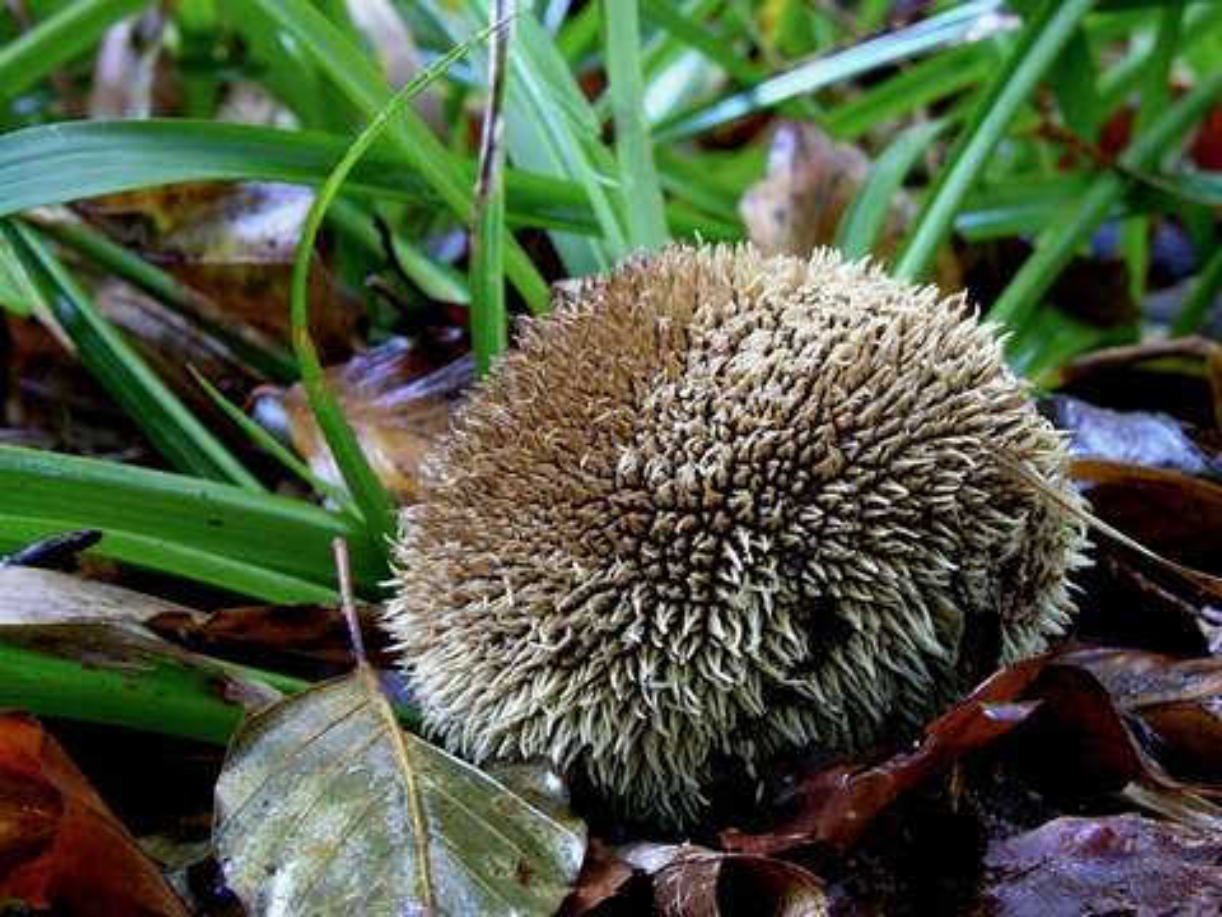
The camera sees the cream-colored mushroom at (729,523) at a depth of fifteen centimetres.
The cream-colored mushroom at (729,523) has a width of five centimetres.
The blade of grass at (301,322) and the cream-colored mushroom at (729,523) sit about four centimetres from each other.
